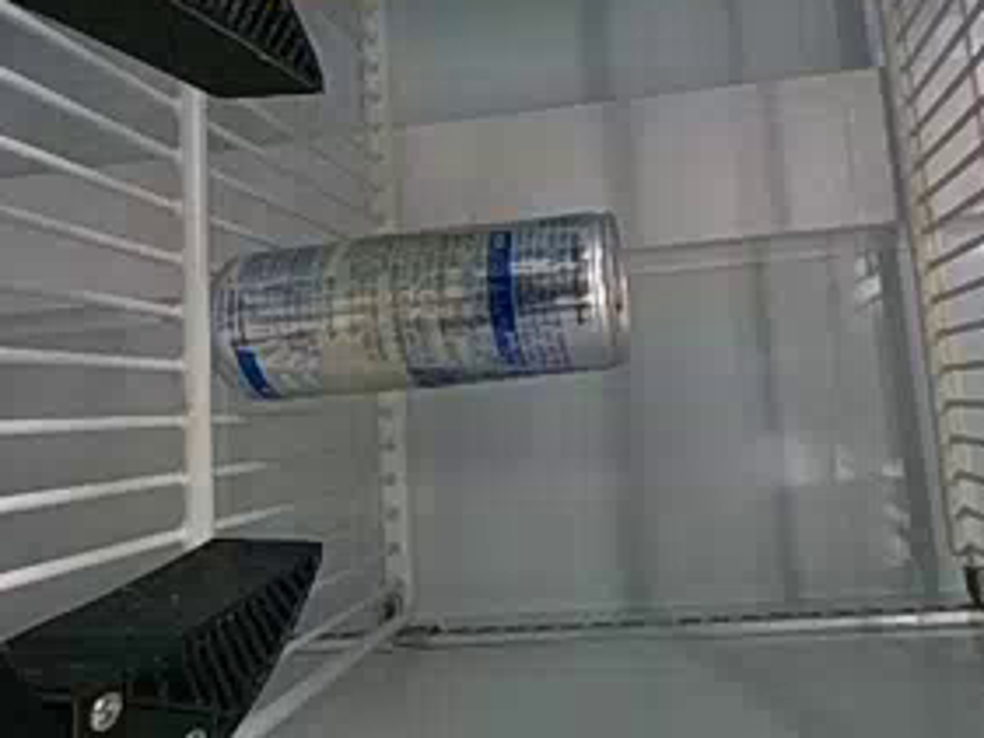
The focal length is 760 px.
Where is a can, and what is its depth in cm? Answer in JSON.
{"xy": [488, 302], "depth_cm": 22.9}
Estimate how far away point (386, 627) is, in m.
0.362
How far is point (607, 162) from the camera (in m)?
0.409
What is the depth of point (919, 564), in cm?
37.7
